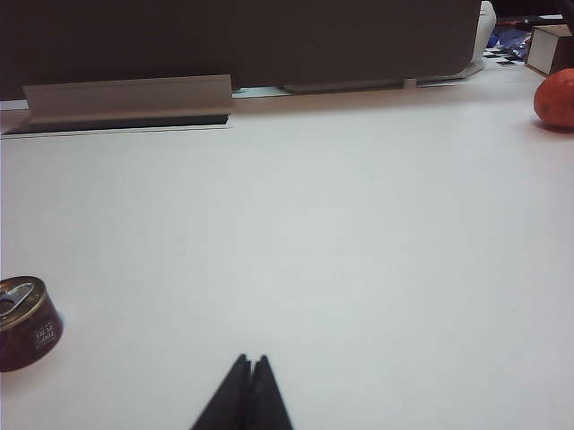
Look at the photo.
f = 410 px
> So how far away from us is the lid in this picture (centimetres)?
28.1 centimeters.
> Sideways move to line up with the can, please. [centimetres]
Left: 16.4 centimeters.
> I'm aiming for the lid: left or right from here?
Left.
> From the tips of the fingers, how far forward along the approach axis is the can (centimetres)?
12.5 centimeters.
